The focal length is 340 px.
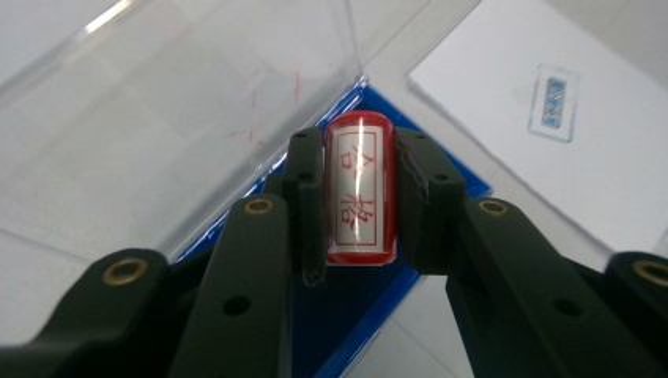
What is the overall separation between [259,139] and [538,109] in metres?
0.154

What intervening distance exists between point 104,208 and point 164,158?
3.6 cm

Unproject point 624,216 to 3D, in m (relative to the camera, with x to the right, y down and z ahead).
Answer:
(0.152, 0.014, 0.177)

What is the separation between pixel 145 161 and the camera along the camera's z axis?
0.557 ft

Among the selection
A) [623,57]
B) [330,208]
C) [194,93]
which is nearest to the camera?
[330,208]

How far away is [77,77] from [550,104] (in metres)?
0.256

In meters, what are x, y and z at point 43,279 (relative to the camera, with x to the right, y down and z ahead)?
(-0.131, 0.041, 0.153)

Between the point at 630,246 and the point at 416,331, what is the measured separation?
11.9 centimetres

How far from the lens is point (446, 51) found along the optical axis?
19.5cm

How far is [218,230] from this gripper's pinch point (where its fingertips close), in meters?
0.071

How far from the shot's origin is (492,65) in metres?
0.194

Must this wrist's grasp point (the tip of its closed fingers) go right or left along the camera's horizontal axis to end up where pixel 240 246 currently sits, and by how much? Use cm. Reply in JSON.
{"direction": "left", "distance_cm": 2.3}

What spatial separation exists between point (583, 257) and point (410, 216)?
136mm

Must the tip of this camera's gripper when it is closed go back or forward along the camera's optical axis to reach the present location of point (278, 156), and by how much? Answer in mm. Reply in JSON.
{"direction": "forward", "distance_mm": 54}

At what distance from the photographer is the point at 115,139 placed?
17.1 cm

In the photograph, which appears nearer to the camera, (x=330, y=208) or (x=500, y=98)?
(x=330, y=208)

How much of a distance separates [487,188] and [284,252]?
12.6 cm

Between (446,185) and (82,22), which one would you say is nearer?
(446,185)

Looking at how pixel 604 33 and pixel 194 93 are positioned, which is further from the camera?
pixel 604 33

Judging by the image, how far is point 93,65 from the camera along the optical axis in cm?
18.1

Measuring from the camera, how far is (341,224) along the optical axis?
103 mm

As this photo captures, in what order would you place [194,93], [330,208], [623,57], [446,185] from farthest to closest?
[623,57]
[194,93]
[330,208]
[446,185]

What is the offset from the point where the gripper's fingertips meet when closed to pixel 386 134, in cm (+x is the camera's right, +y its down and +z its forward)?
(1.2, -1.3, 0.0)

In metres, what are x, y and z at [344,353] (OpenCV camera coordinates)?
(0.004, 0.068, 0.141)

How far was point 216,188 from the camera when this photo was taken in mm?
169

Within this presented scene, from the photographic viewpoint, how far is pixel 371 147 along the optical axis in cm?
10.5

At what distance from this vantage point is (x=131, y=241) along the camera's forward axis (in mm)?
160
